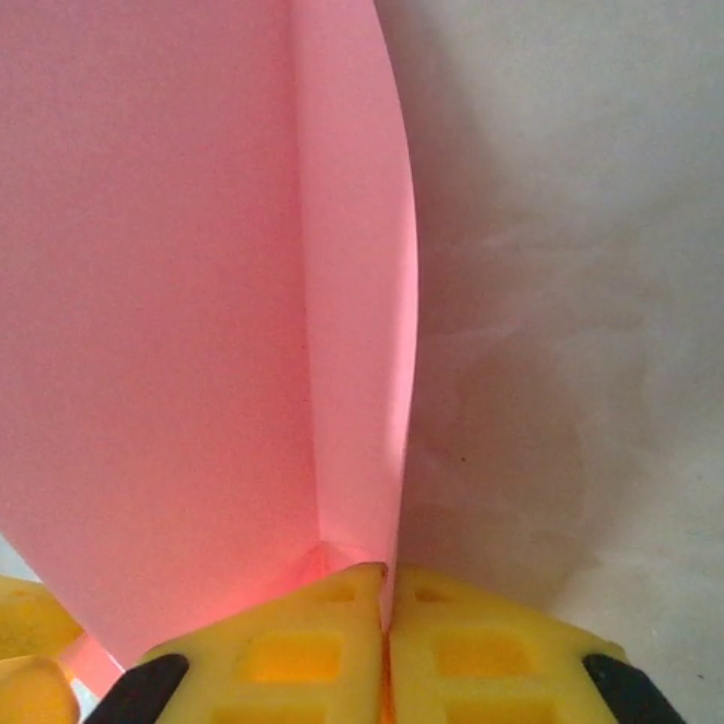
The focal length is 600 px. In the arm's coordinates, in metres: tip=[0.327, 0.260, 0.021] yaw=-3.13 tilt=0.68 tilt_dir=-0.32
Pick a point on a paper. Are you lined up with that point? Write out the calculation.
Paper: pixel (159, 249)
Spot straight below the gripper: (427, 561)
Offset right in the picture: about -0.042 m
Offset up in the picture: about 0.052 m
Picture right, in the arm's axes = (cos(yaw), sin(yaw)) = (cos(-3.13), sin(-3.13)) = (-1.000, -0.012)
Picture up, in the arm's axes = (-sin(yaw), cos(yaw)) = (0.012, -1.000)
Move = offset right * picture right + offset up * picture up = -0.042 * (-1.000, -0.012) + 0.052 * (0.012, -1.000) = (0.043, -0.051) m
New position = tip + move = (0.327, 0.260) + (0.043, -0.051) = (0.370, 0.209) m
Distance to move = sqrt(0.043^2 + (-0.051)^2) = 0.067 m
Lined up (within 0.02 m)? 0.067 >= 0.02, so no
